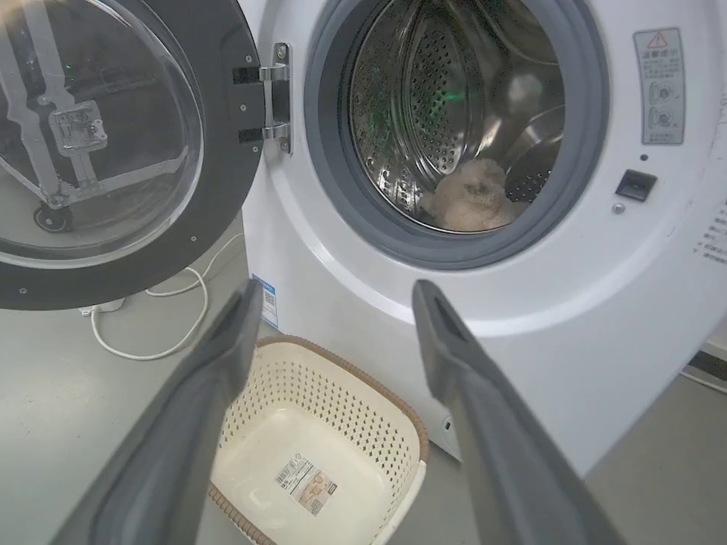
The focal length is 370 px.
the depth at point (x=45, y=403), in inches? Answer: 24 inches.
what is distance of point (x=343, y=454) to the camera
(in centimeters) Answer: 59 centimeters.
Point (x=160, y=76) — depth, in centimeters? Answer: 36 centimeters.
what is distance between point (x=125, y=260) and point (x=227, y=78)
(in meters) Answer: 0.26 meters.
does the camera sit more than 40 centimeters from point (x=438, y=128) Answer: Yes.
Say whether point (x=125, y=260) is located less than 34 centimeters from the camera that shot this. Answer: No.
